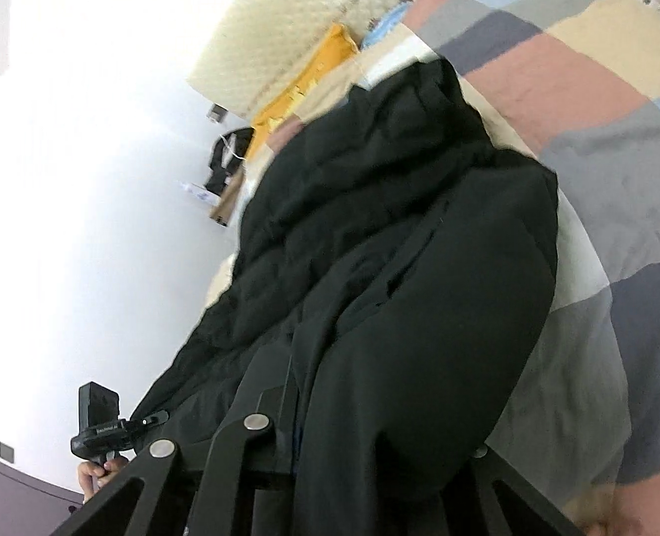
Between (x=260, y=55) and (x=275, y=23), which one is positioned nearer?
(x=275, y=23)

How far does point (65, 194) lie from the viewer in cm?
103.2

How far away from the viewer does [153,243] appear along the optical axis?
1325 mm

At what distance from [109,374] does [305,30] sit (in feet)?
5.306

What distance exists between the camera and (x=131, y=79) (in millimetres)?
1124

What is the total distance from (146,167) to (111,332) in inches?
34.81

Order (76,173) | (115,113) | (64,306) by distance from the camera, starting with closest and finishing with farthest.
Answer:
(64,306)
(76,173)
(115,113)

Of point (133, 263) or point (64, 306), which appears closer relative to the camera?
point (64, 306)

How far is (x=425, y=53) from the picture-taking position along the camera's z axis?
49.0cm

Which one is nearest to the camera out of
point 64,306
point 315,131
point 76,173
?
point 315,131

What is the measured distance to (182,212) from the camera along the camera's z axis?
4.813ft

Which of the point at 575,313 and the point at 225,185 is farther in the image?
the point at 225,185

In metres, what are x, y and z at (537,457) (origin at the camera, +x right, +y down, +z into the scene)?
(0.147, 0.128, 0.143)

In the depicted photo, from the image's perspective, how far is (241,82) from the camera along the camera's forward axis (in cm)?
110.3

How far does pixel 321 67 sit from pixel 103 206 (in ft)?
3.881

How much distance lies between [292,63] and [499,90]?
0.962m

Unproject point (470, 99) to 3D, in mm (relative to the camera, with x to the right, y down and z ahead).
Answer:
(202, -242, 354)

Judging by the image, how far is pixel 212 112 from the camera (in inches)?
54.47

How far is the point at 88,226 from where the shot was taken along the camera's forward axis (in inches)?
43.47

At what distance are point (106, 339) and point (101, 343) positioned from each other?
0.034 meters

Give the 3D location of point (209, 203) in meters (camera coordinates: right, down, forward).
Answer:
(-0.614, -0.339, 1.466)

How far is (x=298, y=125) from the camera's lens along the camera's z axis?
87.1 cm

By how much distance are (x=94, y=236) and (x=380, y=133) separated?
143.3 centimetres
